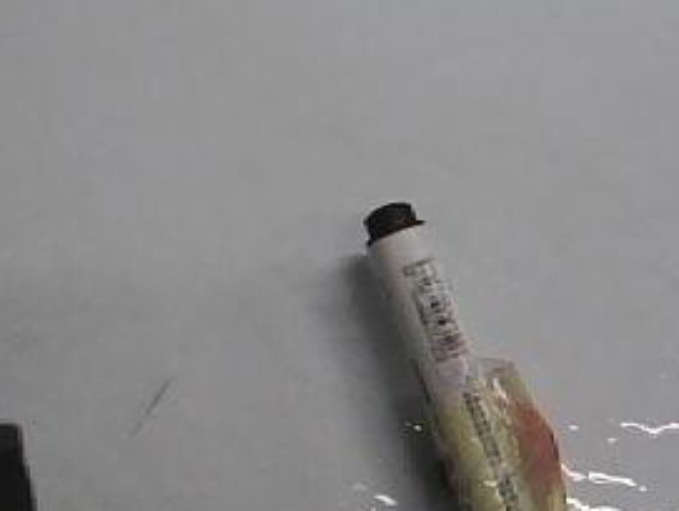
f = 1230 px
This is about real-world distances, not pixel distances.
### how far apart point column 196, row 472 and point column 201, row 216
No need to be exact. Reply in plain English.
I get 7 centimeters.

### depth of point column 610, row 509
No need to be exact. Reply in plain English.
32 centimeters, roughly.

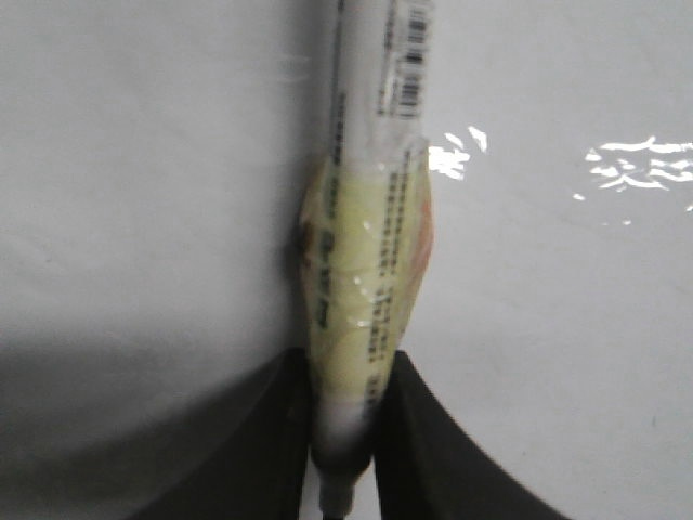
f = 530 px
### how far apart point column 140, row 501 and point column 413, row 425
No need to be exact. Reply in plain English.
I get 8 centimeters.

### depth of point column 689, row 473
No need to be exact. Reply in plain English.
15 centimeters, roughly.

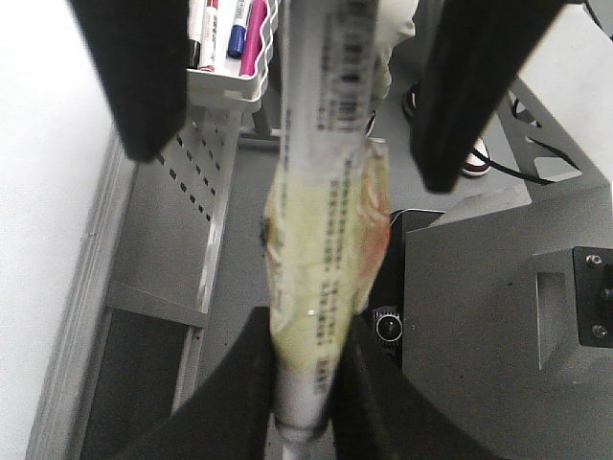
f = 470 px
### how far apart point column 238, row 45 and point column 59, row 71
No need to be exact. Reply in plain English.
I get 24 centimeters.

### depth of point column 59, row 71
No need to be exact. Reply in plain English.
26 centimeters, roughly.

